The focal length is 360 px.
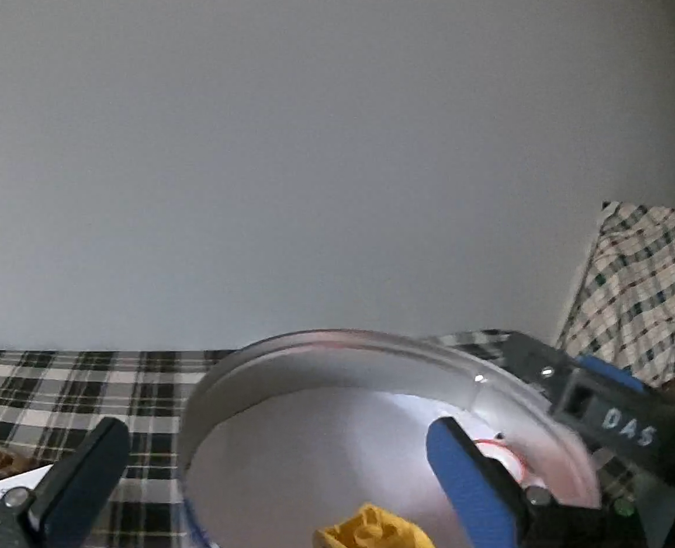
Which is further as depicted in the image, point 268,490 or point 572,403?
point 268,490

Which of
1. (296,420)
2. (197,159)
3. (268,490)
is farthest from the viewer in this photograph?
(197,159)

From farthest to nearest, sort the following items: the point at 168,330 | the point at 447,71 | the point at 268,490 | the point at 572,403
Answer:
the point at 447,71, the point at 168,330, the point at 268,490, the point at 572,403

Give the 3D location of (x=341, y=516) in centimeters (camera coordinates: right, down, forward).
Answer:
(0.8, 14.2, 17.7)

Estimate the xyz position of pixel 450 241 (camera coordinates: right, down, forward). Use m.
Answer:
(0.151, -0.045, 0.462)

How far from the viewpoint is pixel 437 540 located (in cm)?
16.6

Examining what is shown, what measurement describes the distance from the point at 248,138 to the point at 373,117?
0.140 metres

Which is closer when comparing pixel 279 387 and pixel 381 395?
pixel 279 387

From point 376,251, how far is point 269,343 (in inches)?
7.89

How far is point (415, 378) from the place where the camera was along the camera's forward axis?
32.2 centimetres

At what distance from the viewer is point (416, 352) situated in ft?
1.037

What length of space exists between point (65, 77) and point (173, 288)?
25.4cm

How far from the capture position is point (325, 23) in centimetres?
32.0

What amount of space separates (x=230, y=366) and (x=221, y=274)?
0.478ft

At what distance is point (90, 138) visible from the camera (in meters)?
0.265

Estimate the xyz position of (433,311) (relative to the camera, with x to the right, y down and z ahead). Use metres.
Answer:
(0.134, 0.048, 0.485)

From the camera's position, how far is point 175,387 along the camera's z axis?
290 millimetres

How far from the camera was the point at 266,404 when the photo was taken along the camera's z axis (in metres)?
0.276

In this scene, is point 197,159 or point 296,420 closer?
point 296,420

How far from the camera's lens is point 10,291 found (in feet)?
0.850

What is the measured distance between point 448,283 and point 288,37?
1.194 ft

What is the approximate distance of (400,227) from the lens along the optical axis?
16.70 inches

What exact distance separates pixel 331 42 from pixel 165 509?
1.432 ft
